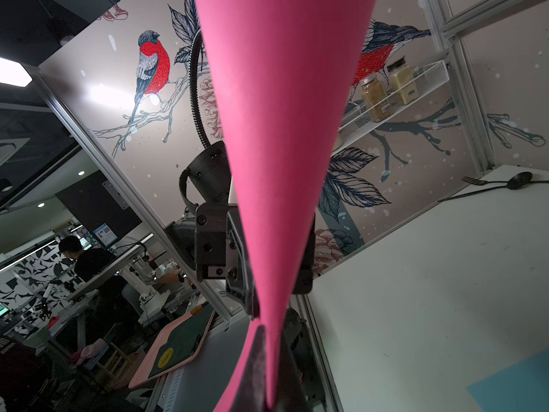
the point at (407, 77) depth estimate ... 61 cm
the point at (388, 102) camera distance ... 63 cm
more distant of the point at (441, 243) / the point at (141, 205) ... the point at (141, 205)
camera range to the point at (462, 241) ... 59 cm
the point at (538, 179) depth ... 61 cm
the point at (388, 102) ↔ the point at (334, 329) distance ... 57 cm
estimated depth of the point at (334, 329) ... 59 cm
